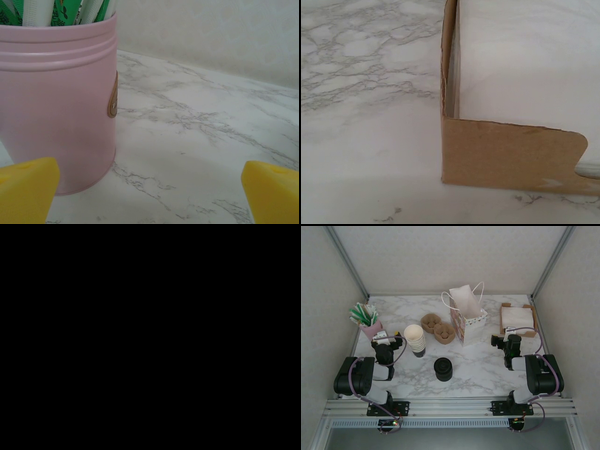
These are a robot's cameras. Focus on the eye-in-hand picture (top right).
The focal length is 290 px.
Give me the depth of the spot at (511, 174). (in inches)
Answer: 5.9 inches, roughly.
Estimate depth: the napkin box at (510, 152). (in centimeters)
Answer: Around 13.3 centimeters.
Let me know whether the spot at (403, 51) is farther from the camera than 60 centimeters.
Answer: No.
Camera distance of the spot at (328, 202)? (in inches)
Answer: The spot at (328, 202) sits about 6.2 inches away.
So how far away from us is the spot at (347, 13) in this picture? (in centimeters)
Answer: 28.0 centimeters from the camera.
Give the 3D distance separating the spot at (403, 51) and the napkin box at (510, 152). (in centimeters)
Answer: Best guess: 14.5 centimeters.
